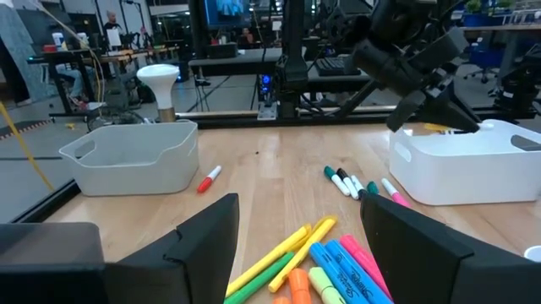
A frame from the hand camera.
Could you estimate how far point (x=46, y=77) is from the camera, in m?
3.680m

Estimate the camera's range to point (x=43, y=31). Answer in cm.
328.3cm

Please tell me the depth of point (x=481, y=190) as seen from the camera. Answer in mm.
378mm

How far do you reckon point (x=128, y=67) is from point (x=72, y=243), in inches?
158.1in

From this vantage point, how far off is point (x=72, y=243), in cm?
25.9cm

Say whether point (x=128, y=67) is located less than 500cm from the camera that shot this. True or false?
True

